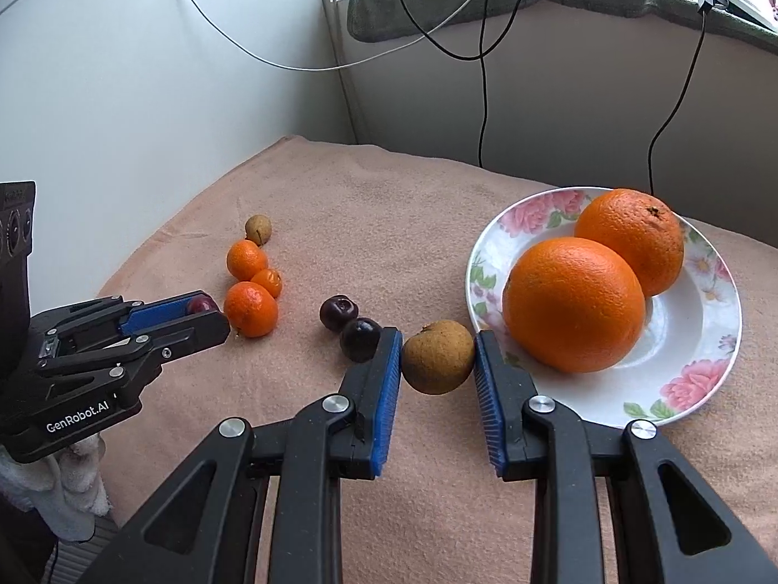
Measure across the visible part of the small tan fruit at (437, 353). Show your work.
True size ≈ 2.4 cm
Opposite edges: (437, 321), (437, 394)
Size in the image = 394 − 321 = 73 px
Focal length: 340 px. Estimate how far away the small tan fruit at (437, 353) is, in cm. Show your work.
Depth = focal length × true size ÷ size in the image = 340 × 2.4 ÷ 73 = 11.2 cm
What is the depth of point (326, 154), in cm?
40.0
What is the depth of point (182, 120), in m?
0.316
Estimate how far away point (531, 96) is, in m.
0.381
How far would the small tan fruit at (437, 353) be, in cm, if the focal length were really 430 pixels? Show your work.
Depth = focal length × true size ÷ size in the image = 430 × 2.4 ÷ 73 = 14.1 cm
